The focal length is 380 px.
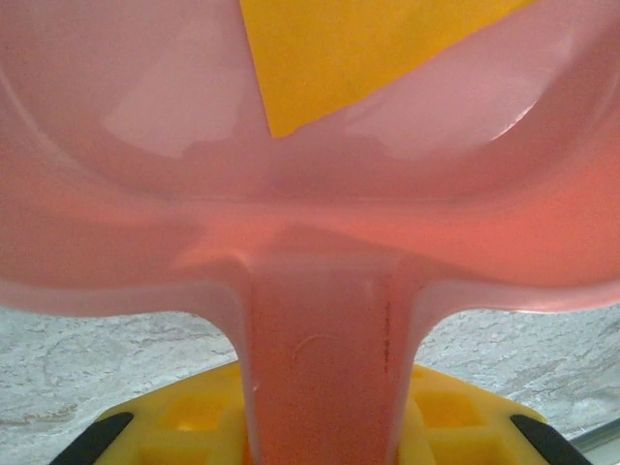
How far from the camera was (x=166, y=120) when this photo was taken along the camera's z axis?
0.267ft

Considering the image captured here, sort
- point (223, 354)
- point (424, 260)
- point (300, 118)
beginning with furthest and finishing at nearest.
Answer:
point (223, 354), point (300, 118), point (424, 260)

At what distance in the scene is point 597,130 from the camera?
0.253 feet

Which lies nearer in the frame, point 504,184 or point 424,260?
point 424,260

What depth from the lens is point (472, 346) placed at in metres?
0.129

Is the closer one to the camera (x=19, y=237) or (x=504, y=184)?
(x=19, y=237)

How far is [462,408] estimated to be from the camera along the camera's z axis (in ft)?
0.225

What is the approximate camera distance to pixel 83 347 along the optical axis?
0.401ft

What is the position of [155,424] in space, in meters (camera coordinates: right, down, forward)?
(-0.026, 0.031, 0.061)

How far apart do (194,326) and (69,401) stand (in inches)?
2.46

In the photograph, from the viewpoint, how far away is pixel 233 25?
0.245ft

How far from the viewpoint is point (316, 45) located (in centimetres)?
7.6

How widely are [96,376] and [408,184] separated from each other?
4.80 inches

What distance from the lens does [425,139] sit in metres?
0.085

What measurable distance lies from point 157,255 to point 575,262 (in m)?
0.068

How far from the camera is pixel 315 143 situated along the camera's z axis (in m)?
0.084

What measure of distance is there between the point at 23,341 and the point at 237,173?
0.096m

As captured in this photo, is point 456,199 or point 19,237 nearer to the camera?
point 19,237

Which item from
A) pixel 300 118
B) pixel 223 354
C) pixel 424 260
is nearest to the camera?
pixel 424 260

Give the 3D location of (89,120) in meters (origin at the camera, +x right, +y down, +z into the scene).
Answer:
(-0.048, -0.024, 0.080)

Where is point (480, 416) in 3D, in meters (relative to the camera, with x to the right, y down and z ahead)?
(0.028, 0.031, 0.064)

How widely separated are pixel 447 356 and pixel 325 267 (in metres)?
0.096

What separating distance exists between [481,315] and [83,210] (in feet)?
0.375
